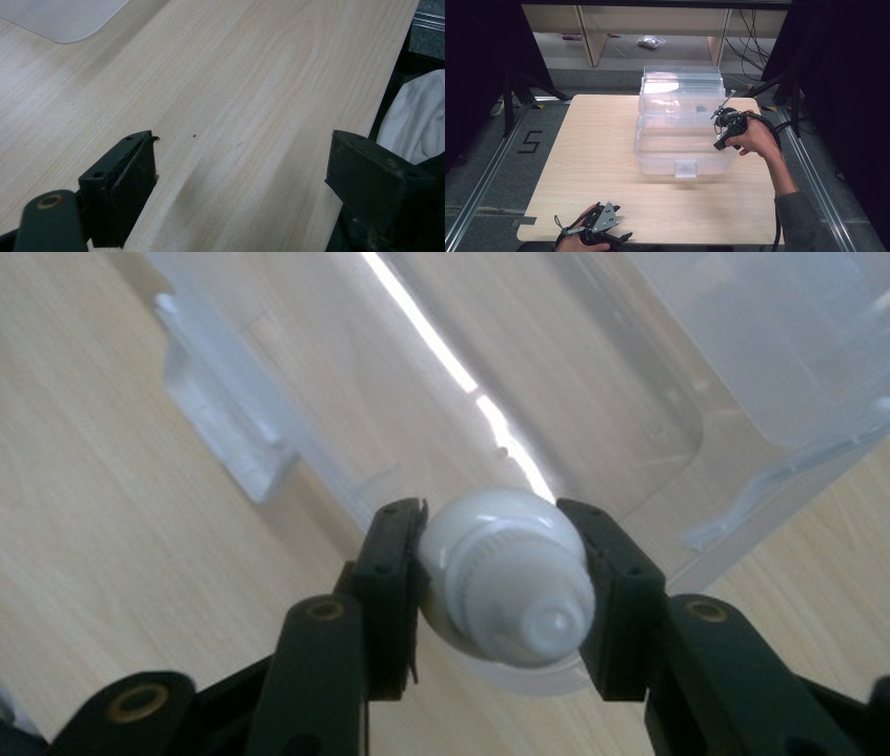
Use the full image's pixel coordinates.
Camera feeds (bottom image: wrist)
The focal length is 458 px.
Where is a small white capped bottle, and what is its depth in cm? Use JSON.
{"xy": [504, 572], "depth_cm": 7.4}
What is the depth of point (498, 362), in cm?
25.6
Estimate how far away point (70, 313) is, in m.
0.243
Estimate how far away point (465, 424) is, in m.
0.255
